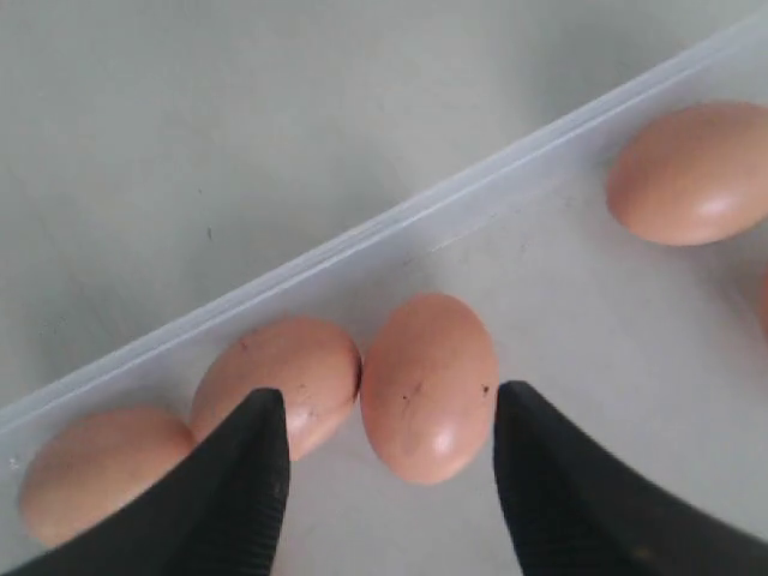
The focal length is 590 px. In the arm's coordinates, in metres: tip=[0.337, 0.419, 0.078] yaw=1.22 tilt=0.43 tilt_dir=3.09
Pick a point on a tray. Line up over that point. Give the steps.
Tray: at (636, 335)
Going straight down, the gripper lands at: (406, 392)
Offset right in the image ~ 0.077 m
Offset up in the image ~ 0.016 m
Image right, in the arm's axes = (cos(yaw), sin(yaw)) = (cos(1.22), sin(1.22)) = (0.344, 0.939)
Image up, in the arm's axes = (-sin(yaw), cos(yaw)) = (-0.939, 0.344)
Move = offset right * image right + offset up * image up = 0.077 * (0.344, 0.939) + 0.016 * (-0.939, 0.344) = (0.011, 0.078) m
New position = tip + move = (0.337, 0.419) + (0.011, 0.078) = (0.348, 0.497) m
Length of the move = sqrt(0.011**2 + 0.078**2) = 0.079 m
Lined up before the move (within 0.02 m)? 0.079 >= 0.02, so no
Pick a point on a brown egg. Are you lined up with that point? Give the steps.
Brown egg: at (430, 371)
Going straight down, the gripper lands at: (406, 392)
Offset right in the image ~ 0.006 m
Offset up in the image ~ 0.006 m
Image right, in the arm's axes = (cos(yaw), sin(yaw)) = (cos(1.22), sin(1.22)) = (0.344, 0.939)
Image up, in the arm's axes = (-sin(yaw), cos(yaw)) = (-0.939, 0.344)
Move = offset right * image right + offset up * image up = 0.006 * (0.344, 0.939) + 0.006 * (-0.939, 0.344) = (-0.004, 0.008) m
New position = tip + move = (0.337, 0.419) + (-0.004, 0.008) = (0.333, 0.427) m
Length of the move = sqrt((-0.004)**2 + 0.008**2) = 0.009 m
Lined up (within 0.02 m)? 0.009 < 0.02, so yes
